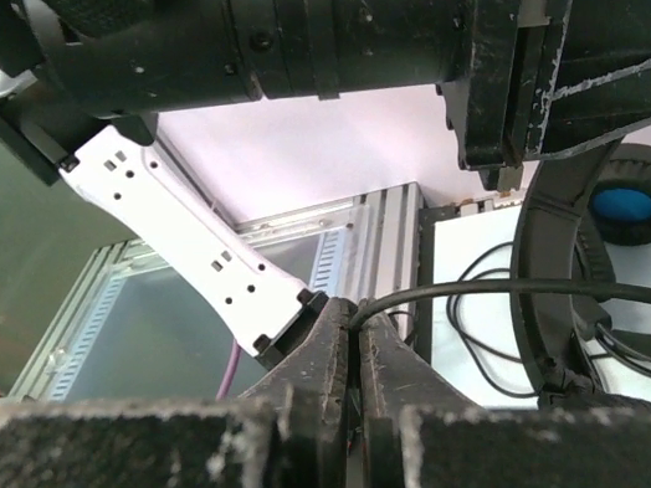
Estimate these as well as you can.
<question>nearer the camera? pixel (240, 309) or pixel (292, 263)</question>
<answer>pixel (240, 309)</answer>
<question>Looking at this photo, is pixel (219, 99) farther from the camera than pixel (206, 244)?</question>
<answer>no</answer>
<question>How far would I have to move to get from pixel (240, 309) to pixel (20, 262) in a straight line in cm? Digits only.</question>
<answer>126.9</answer>
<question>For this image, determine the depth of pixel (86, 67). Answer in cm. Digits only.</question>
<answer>13.7</answer>
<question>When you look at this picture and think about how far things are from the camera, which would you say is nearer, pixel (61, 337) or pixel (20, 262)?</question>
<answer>pixel (61, 337)</answer>
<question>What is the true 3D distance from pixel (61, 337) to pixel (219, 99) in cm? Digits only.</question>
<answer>76.2</answer>
